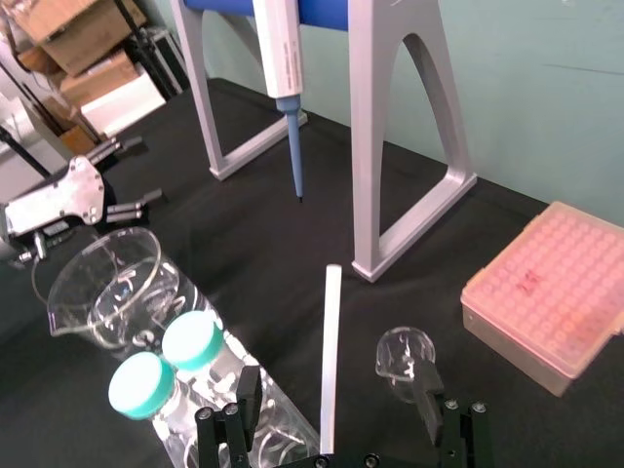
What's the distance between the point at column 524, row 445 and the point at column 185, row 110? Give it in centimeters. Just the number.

69.9

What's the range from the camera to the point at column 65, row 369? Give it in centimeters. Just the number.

39.5

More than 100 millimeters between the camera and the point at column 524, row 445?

yes

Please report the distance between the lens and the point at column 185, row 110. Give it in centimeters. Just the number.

70.5

